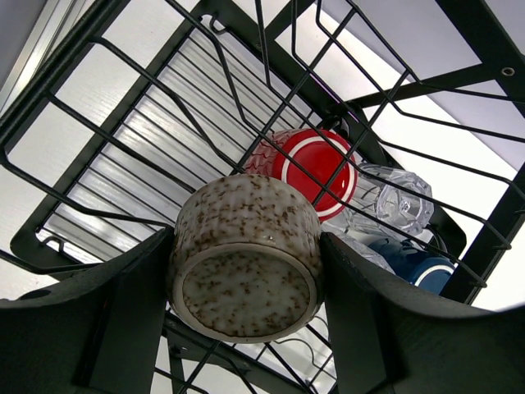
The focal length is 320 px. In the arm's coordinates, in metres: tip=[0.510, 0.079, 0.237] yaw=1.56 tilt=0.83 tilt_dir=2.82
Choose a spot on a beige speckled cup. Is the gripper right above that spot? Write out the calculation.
Beige speckled cup: at (244, 275)
Going straight down, the gripper lands at: (248, 237)
Gap right in the image ≈ -0.009 m
Gap up in the image ≈ -0.009 m
Image right, in the arm's axes = (cos(yaw), sin(yaw)) = (cos(1.56), sin(1.56)) = (0.011, 1.000)
Image up, in the arm's axes = (-sin(yaw), cos(yaw)) = (-1.000, 0.011)
Move = gap right × image right + gap up × image up = -0.009 × (0.011, 1.000) + (-0.009) × (-1.000, 0.011) = (0.009, -0.009) m
New position = tip + move = (0.510, 0.079) + (0.009, -0.009) = (0.519, 0.070) m
Length of the move = √(0.009² + (-0.009)²) = 0.013 m
Lined up (within 0.02 m)? 0.013 < 0.02, so yes
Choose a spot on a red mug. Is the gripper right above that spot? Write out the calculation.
Red mug: at (303, 145)
Going straight down, the gripper lands at: (248, 237)
Gap right in the image ≈ 0.079 m
Gap up in the image ≈ 0.050 m
Image right, in the arm's axes = (cos(yaw), sin(yaw)) = (cos(1.56), sin(1.56)) = (0.011, 1.000)
Image up, in the arm's axes = (-sin(yaw), cos(yaw)) = (-1.000, 0.011)
Move = gap right × image right + gap up × image up = 0.079 × (0.011, 1.000) + 0.050 × (-1.000, 0.011) = (-0.049, 0.080) m
New position = tip + move = (0.510, 0.079) + (-0.049, 0.080) = (0.461, 0.159) m
Length of the move = √((-0.049)² + 0.080²) = 0.094 m
Lined up (within 0.02 m)? 0.094 ≥ 0.02, so no
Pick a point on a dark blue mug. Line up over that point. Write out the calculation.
Dark blue mug: at (425, 270)
Going straight down, the gripper lands at: (248, 237)
Gap right in the image ≈ 0.223 m
Gap up in the image ≈ -0.072 m
Image right, in the arm's axes = (cos(yaw), sin(yaw)) = (cos(1.56), sin(1.56)) = (0.011, 1.000)
Image up, in the arm's axes = (-sin(yaw), cos(yaw)) = (-1.000, 0.011)
Move = gap right × image right + gap up × image up = 0.223 × (0.011, 1.000) + (-0.072) × (-1.000, 0.011) = (0.074, 0.222) m
New position = tip + move = (0.510, 0.079) + (0.074, 0.222) = (0.584, 0.301) m
Length of the move = √(0.074² + 0.222²) = 0.234 m
Lined up to begin with (within 0.02 m)? 0.234 ≥ 0.02, so no
